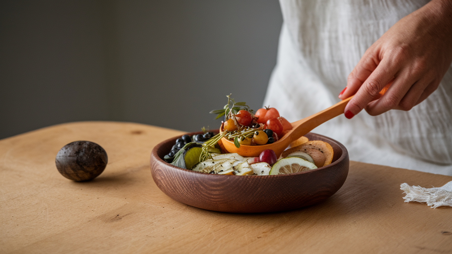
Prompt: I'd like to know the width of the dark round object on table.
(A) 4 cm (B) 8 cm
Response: B

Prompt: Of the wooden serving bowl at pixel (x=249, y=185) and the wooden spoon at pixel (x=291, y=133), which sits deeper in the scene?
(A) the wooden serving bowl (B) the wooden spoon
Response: B

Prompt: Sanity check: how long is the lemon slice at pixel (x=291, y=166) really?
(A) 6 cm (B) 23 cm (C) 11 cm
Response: A

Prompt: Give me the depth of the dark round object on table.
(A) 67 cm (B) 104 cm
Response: A

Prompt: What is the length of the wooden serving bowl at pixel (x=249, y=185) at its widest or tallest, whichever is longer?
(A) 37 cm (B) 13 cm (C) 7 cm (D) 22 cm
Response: D

